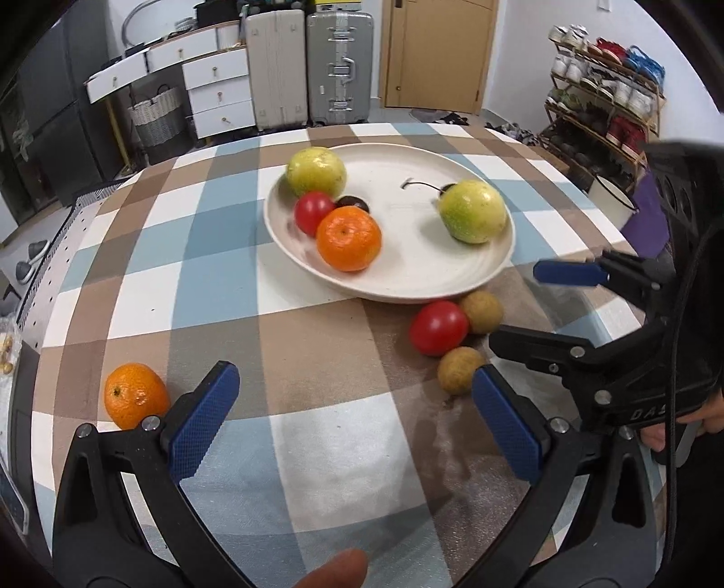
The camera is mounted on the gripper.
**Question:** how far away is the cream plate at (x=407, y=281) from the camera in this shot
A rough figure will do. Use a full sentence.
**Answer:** From the lens, the cream plate at (x=407, y=281) is about 20 cm away.

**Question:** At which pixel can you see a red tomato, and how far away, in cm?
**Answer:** (x=438, y=327), 15 cm

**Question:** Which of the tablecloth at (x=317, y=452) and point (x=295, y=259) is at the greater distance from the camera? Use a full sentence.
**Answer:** Of the tablecloth at (x=317, y=452) and point (x=295, y=259), the one farther from the camera is point (x=295, y=259).

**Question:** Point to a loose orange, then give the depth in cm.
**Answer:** (x=135, y=395), 11 cm

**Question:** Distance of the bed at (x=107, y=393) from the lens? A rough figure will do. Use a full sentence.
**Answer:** I don't see the bed anywhere in the frame.

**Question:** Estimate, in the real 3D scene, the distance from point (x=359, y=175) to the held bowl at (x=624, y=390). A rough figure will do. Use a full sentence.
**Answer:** I can't see the held bowl here.

